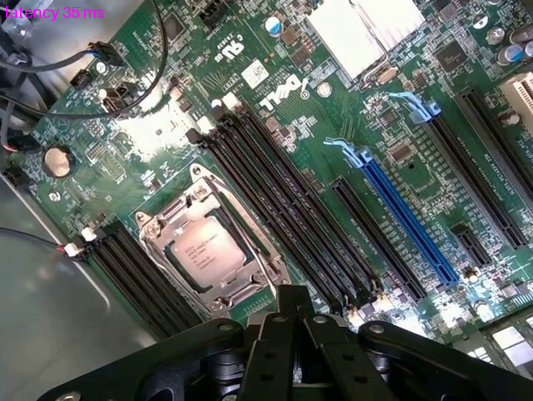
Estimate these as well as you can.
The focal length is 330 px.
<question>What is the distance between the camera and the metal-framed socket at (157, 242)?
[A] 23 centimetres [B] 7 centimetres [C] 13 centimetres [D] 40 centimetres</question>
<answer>A</answer>
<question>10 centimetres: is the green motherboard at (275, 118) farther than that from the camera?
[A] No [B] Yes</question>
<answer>B</answer>
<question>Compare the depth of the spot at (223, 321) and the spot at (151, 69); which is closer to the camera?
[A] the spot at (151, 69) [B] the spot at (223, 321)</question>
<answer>B</answer>
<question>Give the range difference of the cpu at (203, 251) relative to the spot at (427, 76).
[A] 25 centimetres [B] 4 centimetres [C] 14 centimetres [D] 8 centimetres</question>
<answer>B</answer>
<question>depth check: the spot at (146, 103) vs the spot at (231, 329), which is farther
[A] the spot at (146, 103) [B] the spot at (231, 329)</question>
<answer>A</answer>
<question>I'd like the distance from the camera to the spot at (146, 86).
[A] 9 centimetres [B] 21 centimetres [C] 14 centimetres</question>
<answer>B</answer>
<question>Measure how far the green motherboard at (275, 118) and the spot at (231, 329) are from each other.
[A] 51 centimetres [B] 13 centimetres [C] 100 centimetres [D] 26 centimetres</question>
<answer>B</answer>
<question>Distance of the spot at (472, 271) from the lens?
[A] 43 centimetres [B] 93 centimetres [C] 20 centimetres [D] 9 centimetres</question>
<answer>C</answer>
